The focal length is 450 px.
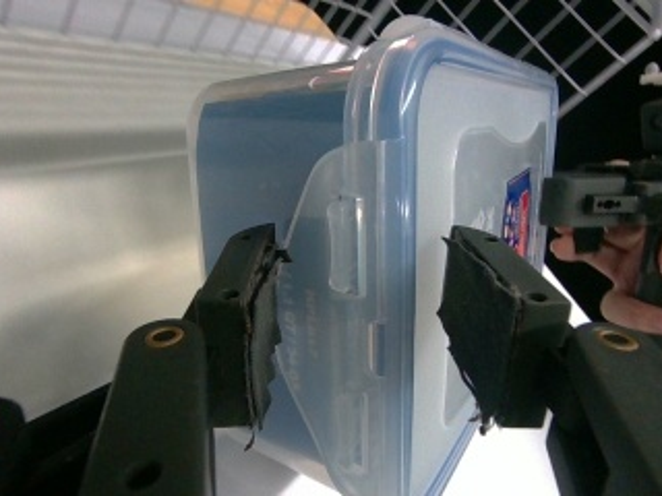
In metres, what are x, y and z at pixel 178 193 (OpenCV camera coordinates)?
(-0.067, -0.024, 0.195)

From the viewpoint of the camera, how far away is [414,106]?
0.297 ft

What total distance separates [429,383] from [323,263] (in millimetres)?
51

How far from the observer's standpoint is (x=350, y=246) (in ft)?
0.314

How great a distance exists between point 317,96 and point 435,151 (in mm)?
33

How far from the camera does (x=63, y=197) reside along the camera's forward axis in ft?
0.521

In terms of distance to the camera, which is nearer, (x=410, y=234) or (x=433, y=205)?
(x=410, y=234)

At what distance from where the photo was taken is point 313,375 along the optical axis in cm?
11.5

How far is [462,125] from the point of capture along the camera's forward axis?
13.5 cm

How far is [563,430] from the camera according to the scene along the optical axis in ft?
0.232

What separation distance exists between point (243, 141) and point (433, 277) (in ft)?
0.205

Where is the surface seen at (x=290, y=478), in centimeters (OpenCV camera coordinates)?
(-1.5, 8.6, 16.7)

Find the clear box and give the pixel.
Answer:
(420, 207)

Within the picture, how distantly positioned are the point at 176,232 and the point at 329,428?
0.105 meters

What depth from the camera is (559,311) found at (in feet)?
0.243

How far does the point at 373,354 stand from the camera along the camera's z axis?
3.85 inches

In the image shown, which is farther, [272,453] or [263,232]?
[272,453]

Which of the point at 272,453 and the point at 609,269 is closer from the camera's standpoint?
the point at 272,453
